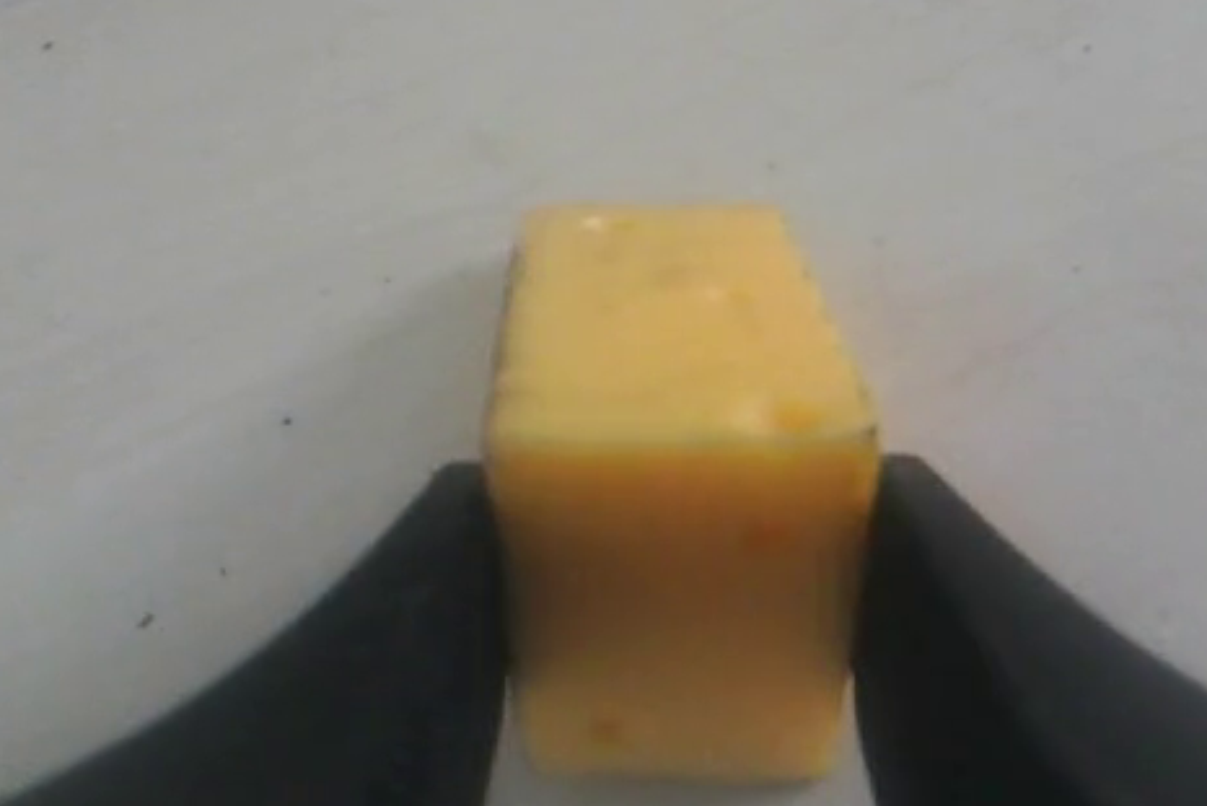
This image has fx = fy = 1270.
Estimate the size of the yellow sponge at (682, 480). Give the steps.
Physical size ≈ 6.3 cm
Edges: (682, 208), (682, 776)
Size in the image = 776 - 208 = 568 px
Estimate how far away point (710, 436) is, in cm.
10.7
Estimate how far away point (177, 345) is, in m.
0.176
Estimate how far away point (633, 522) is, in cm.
10.9
